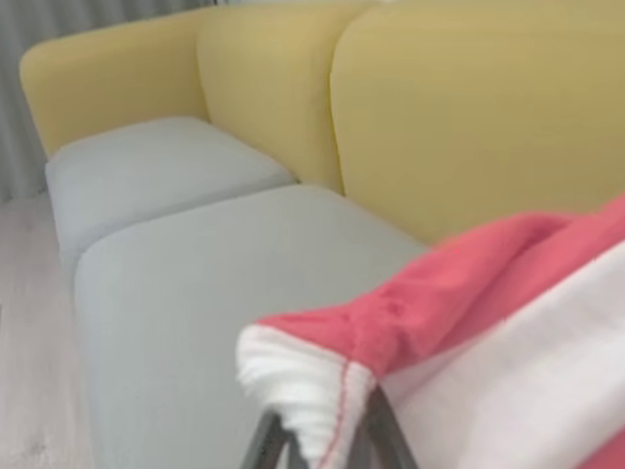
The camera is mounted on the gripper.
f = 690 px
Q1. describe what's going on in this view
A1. A dark gripper at the bottom edge appears to be holding a red and white piece of fabric in front of a sofa. The sofa has yellow back cushions and light grey seats, with a grey curtain and pale floor off to the left.

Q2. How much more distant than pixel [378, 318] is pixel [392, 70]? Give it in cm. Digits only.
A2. 110.4

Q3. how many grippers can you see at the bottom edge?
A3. One

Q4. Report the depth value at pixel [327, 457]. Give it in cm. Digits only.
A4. 8.2

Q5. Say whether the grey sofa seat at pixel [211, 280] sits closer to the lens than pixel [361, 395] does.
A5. no

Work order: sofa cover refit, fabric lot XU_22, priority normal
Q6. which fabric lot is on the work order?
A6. XU_22

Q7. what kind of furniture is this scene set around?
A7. A sofa

